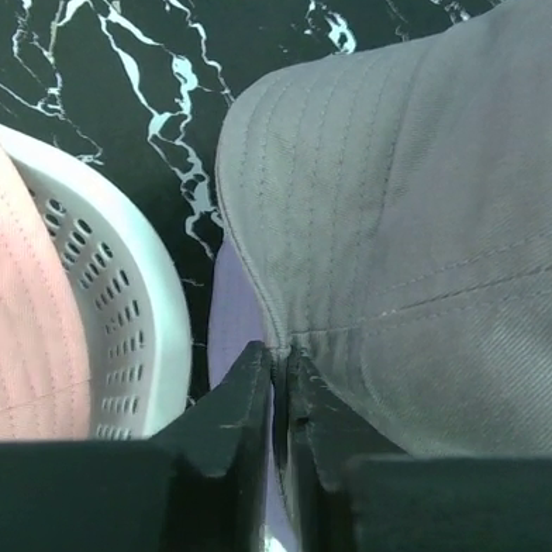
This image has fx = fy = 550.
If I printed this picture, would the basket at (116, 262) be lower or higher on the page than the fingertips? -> Higher.
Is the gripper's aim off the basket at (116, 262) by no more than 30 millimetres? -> No.
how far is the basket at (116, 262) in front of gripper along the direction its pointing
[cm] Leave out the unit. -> 5
